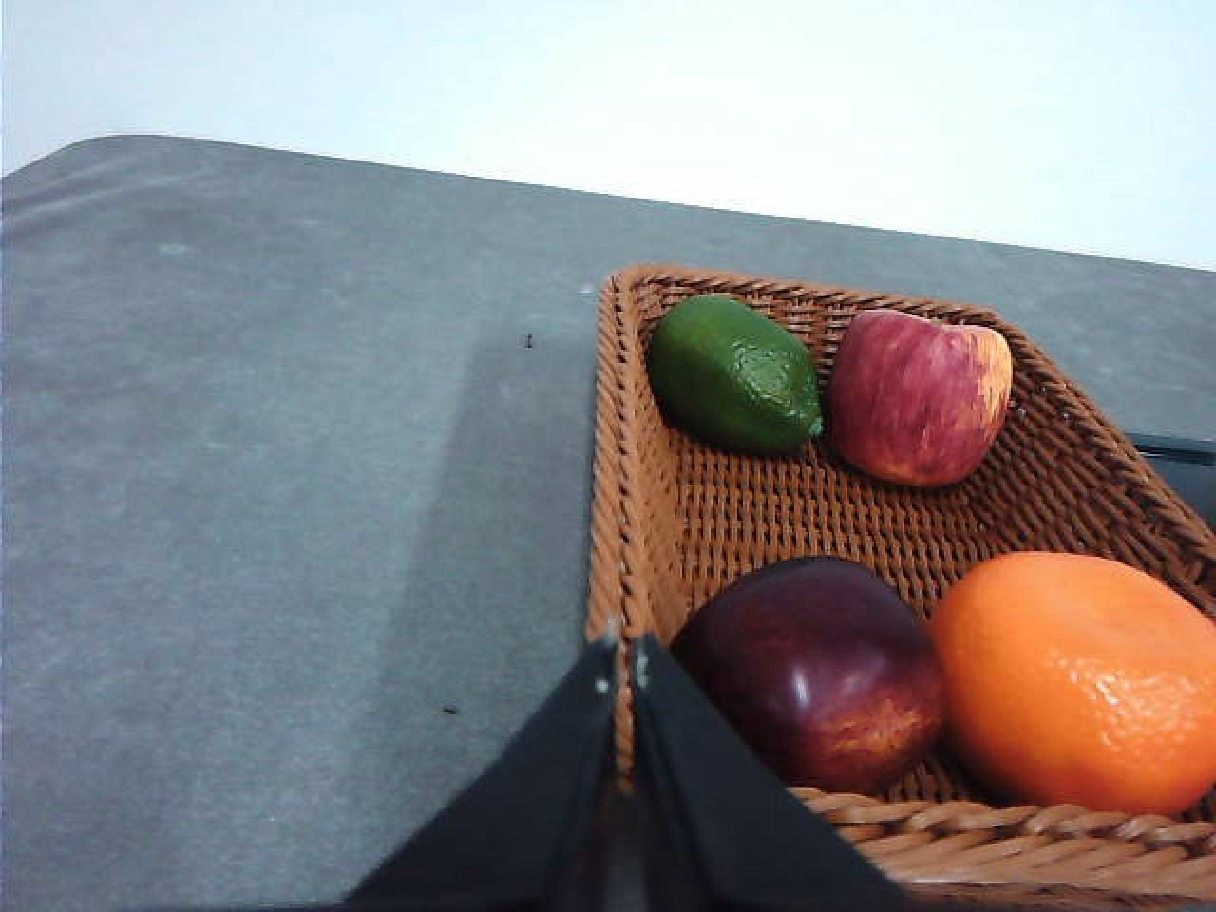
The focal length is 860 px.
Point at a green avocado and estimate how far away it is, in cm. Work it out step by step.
Location: (732, 375)
Edge pixels: (653, 332), (820, 427)
Size in pixels = √((820 − 653)² + (427 − 332)²) = 192 px
Real size ≈ 8.1 cm
Distance = focal length × real size / size in pixels = 860 × 8.1 / 192 = 36.3 cm
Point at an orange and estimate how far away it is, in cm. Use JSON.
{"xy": [1078, 664], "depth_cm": 21.1}
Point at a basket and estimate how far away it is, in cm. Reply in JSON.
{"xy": [690, 513], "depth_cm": 33.6}
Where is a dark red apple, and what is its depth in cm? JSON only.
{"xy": [812, 656], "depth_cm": 19.9}
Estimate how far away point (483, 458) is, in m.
0.368
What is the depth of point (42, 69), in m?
0.649
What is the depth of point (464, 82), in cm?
66.2
